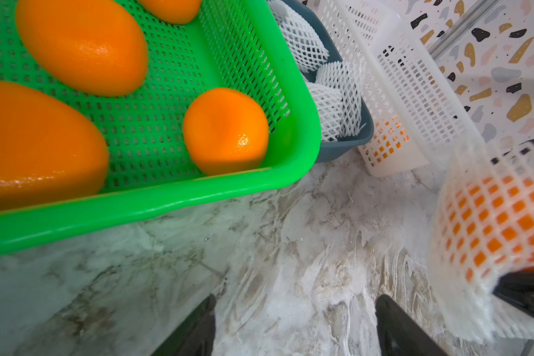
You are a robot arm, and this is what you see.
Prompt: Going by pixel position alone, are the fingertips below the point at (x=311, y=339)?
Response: No.

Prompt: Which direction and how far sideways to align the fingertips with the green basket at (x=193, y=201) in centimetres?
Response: The side-to-side move that centers the gripper on the green basket at (x=193, y=201) is 5.1 cm to the left.

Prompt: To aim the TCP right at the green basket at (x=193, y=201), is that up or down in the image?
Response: In the gripper's camera frame, the direction toward the green basket at (x=193, y=201) is up.

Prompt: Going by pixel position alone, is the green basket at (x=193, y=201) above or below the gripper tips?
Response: The green basket at (x=193, y=201) appears above the gripper tips in the frame.

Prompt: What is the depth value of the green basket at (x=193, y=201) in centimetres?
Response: The distance from the camera to the green basket at (x=193, y=201) is 10.5 cm.

